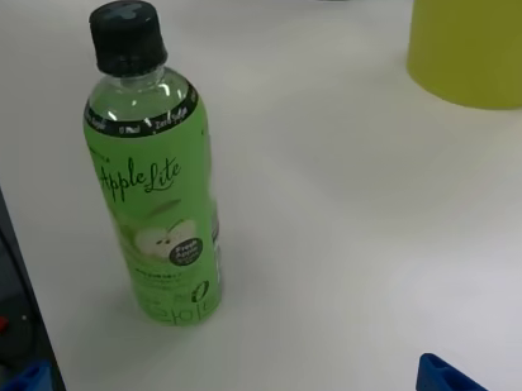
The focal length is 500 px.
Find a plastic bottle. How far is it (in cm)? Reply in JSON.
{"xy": [153, 187], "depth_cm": 24.8}
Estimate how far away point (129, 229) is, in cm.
27.3
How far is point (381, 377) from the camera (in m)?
0.308
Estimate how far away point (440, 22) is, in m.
0.475
